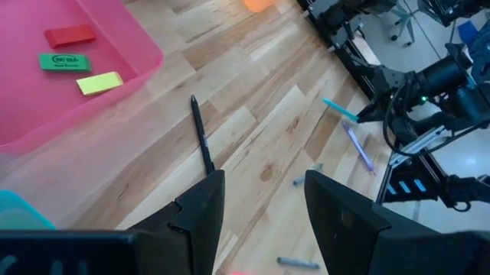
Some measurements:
Mirror this picture across its horizontal midline: is the pink bin located at (44, 105) now left or right of centre? Answer: Left
If the camera were rotated 180 degrees about its viewing axis, would the dark pen located at (194, 105) appear to the left of the gripper? Answer: No
If we cropped this photo down to only its left half, would the part of the pink bin located at (44, 105) still be in it? Answer: Yes
